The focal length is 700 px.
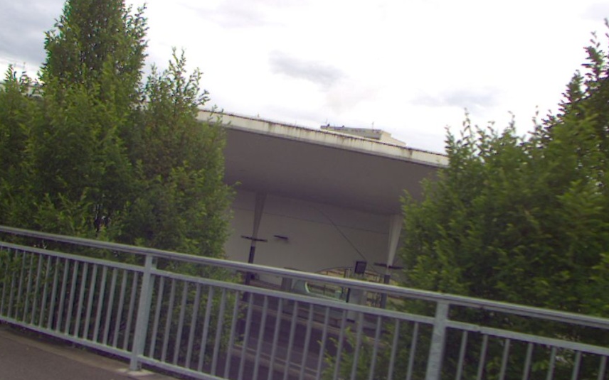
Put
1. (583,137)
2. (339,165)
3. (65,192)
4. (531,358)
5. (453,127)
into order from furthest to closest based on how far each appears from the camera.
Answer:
(339,165), (65,192), (453,127), (583,137), (531,358)

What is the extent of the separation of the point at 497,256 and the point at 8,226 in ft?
16.0

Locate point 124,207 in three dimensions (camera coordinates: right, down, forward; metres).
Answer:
(-1.85, 0.18, 7.06)

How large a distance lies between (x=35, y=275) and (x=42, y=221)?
0.51 m

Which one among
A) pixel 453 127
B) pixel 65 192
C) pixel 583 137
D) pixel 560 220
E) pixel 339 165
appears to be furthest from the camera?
pixel 339 165

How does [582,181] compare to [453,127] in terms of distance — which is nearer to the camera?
[582,181]

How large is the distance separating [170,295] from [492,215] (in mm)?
3384

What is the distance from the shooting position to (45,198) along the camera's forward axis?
6770 millimetres

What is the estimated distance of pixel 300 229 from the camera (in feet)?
179

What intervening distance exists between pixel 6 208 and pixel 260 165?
1144 centimetres

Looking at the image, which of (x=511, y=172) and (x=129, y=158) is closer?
(x=511, y=172)

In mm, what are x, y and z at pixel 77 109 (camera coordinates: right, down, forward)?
(-2501, -850, 7645)

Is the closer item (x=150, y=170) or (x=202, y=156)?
(x=150, y=170)

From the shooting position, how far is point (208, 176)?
7968 millimetres

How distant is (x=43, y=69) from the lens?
7.66m

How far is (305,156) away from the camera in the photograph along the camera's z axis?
55.6ft

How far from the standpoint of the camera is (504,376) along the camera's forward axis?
423cm

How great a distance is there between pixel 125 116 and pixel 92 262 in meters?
1.57

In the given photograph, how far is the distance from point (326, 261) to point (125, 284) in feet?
156

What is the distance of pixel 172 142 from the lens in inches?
294

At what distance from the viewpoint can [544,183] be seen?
4.48m

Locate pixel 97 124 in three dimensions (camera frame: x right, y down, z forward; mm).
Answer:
(-2127, -639, 7120)

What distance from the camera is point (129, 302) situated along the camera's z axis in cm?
681
